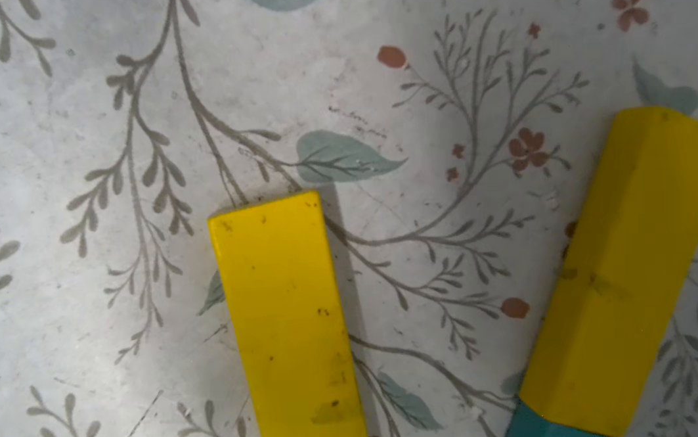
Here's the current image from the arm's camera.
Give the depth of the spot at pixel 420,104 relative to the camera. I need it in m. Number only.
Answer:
0.133
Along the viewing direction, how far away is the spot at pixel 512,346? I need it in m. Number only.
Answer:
0.147
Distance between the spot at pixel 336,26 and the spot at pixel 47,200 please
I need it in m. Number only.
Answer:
0.090
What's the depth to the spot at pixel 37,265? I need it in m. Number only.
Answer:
0.113
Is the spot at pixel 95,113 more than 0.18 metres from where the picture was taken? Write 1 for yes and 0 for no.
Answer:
0
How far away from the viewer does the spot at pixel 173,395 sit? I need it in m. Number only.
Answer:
0.124
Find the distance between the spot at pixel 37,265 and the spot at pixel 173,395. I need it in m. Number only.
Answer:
0.051
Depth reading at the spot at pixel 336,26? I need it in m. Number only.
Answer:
0.125
